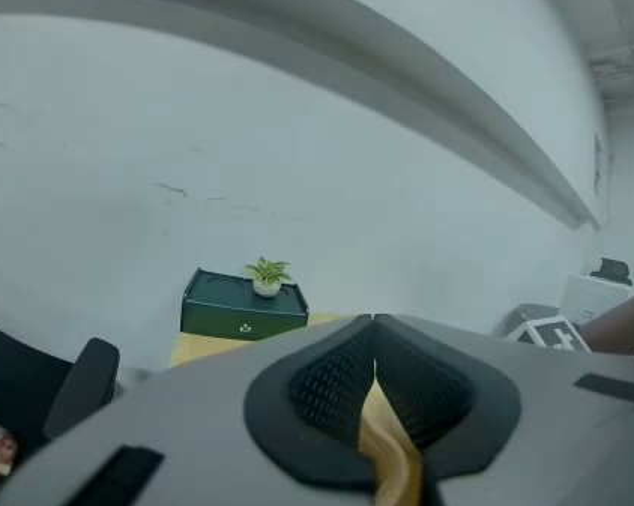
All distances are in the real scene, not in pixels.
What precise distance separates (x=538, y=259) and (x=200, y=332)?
1720 millimetres

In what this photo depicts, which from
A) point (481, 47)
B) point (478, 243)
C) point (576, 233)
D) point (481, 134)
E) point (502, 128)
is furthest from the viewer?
point (576, 233)

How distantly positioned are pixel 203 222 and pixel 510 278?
136.0 cm

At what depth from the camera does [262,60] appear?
43.0 centimetres

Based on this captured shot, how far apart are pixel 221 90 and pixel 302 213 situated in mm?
351

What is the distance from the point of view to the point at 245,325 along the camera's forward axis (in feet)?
1.45

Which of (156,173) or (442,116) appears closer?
(156,173)

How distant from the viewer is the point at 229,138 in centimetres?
47.1

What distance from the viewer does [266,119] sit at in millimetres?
478

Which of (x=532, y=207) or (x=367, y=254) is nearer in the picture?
(x=367, y=254)

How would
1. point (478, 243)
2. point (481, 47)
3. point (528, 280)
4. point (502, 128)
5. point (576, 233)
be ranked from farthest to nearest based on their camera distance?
point (576, 233) > point (528, 280) > point (478, 243) > point (502, 128) > point (481, 47)

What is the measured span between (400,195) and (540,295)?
1.56 meters

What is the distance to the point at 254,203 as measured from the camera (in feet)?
1.73

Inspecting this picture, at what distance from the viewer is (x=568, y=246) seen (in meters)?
1.25

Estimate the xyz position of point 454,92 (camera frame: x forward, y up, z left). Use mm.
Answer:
(490, 481, -401)

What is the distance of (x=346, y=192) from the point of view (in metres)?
0.58

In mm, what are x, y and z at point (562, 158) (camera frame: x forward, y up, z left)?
(625, 408, -1159)

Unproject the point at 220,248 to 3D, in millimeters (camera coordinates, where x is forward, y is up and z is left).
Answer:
(534, 6, 227)

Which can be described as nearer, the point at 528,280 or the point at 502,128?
the point at 502,128

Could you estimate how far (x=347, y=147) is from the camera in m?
0.55

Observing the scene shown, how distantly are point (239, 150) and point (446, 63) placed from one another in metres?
0.57

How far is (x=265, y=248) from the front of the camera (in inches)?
22.19

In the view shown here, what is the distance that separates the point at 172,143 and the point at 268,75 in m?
0.27
